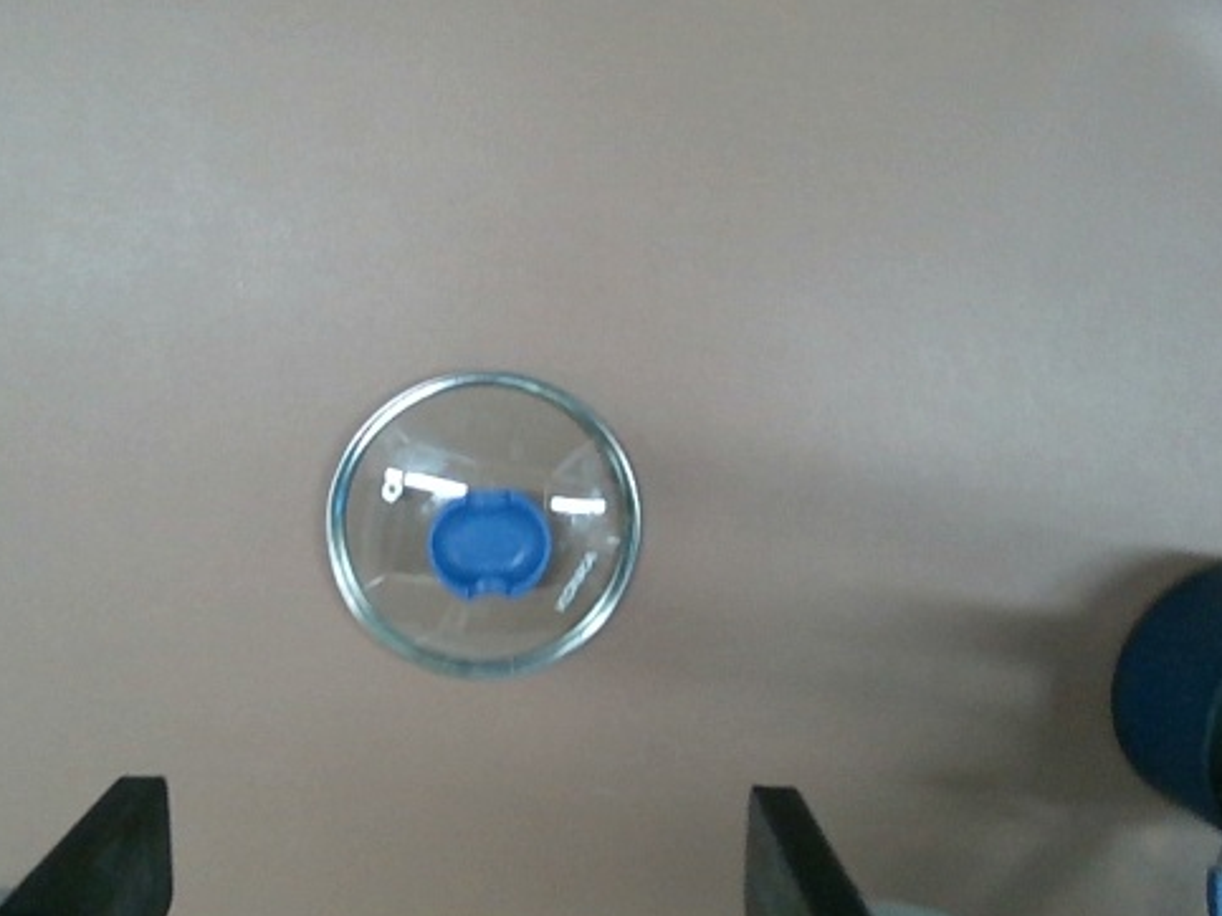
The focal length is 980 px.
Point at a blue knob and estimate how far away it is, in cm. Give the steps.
Location: (489, 537)
Edges: (428, 547), (549, 540)
Apparent span = √((549 − 428)² + (547 − 540)²) = 121 px
True span ≈ 6.1 cm
Distance from the camera = focal length × true span ÷ apparent span = 980 × 6.1 ÷ 121 = 49.4 cm
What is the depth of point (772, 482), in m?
0.56
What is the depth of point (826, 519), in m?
0.56
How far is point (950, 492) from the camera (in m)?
0.57
